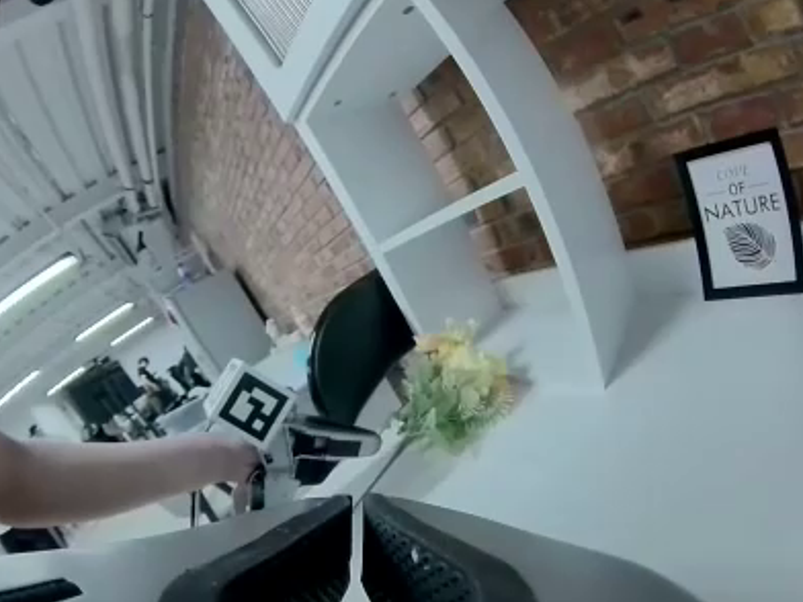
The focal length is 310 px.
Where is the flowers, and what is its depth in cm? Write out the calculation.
Pixel: (457, 383)
Endpoints: (405, 434), (488, 351)
Apparent size = √((488 - 405)² + (434 - 351)²) = 117 px
Actual size ≈ 15.2 cm
Distance from the camera = focal length × actual size / apparent size = 310 × 15.2 / 117 = 40.3 cm
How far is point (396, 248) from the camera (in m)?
0.48
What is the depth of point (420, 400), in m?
0.39
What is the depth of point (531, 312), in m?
0.53
